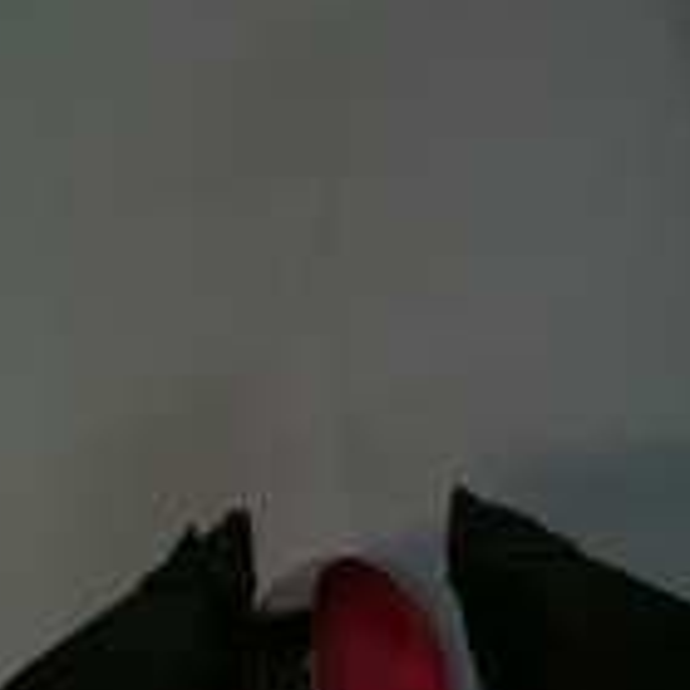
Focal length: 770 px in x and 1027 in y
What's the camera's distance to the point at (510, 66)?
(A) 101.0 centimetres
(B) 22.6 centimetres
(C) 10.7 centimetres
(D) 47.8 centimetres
(B)
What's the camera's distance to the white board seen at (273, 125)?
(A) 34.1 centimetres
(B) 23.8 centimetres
(B)
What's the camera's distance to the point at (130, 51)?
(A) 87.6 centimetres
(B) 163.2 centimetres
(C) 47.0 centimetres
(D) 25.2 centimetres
(D)
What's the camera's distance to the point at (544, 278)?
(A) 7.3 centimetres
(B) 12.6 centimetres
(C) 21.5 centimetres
(C)
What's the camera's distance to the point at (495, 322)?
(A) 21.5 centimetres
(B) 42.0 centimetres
(A)
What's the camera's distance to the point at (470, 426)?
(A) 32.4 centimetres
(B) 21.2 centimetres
(B)
